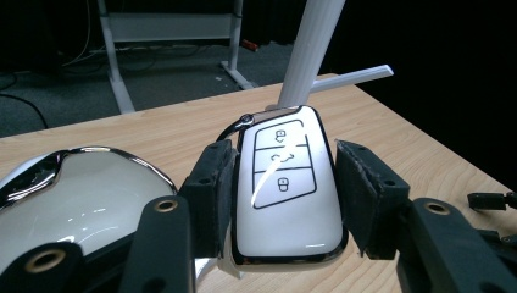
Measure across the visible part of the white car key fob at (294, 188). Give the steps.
Physical span ≈ 3.5 cm
Opposite edges: (234, 192), (334, 186)
Apparent span = √((334 − 234)² + (192 − 186)²) = 100 px
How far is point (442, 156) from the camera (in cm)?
47.6
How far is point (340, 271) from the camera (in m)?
0.29
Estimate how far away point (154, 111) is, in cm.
42.7
